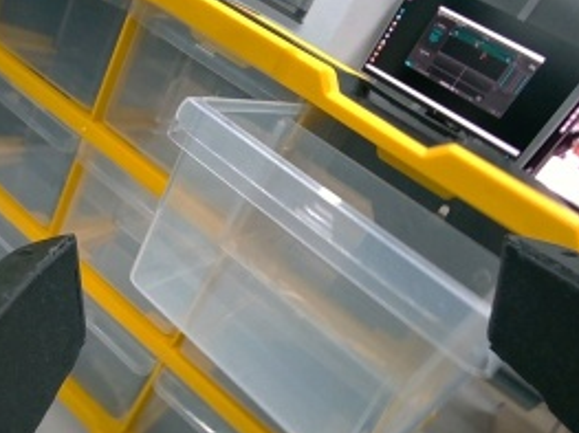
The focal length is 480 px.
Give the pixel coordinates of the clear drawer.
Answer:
(307,293)

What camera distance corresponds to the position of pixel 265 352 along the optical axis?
0.166 meters

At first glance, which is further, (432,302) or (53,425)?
(53,425)

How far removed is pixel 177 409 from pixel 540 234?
229mm

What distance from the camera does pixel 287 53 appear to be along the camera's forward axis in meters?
0.233

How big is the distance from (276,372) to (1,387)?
0.367 ft

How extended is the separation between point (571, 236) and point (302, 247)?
0.389ft

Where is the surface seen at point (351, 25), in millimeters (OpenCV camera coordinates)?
(191, -606, 1550)

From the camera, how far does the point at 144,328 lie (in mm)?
305

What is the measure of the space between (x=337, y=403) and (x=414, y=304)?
0.053 metres

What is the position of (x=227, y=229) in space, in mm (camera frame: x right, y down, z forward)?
(-21, 5, 161)

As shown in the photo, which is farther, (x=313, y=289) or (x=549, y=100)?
(x=549, y=100)

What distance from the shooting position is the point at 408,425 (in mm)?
151

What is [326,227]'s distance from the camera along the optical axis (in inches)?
5.33

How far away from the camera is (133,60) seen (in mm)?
279

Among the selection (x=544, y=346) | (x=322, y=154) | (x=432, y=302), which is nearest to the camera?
(x=544, y=346)

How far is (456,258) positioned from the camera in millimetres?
197

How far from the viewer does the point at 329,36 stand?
1.519m
